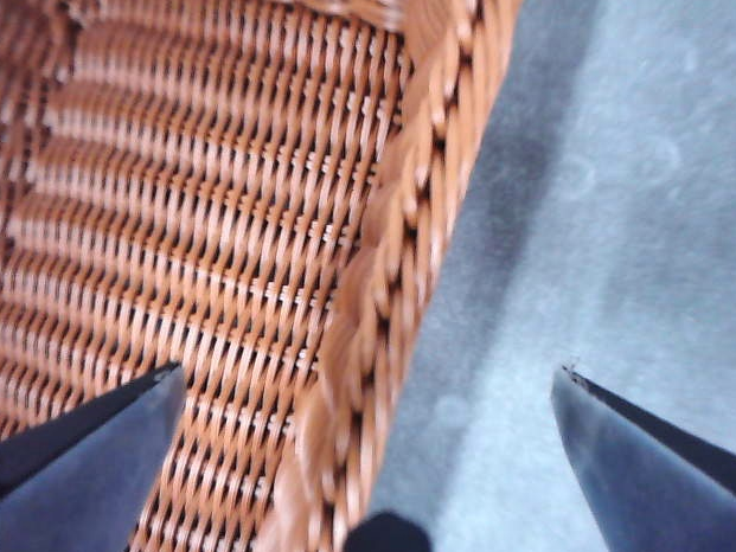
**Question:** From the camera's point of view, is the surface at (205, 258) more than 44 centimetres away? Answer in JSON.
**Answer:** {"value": false}

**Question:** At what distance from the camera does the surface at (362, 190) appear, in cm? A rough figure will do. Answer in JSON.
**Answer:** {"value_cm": 17}

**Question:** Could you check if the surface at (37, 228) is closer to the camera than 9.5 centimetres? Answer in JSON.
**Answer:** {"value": false}

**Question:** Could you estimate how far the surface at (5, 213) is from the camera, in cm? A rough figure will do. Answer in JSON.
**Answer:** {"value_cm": 20}

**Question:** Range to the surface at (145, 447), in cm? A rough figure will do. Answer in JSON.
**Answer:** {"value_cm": 11}

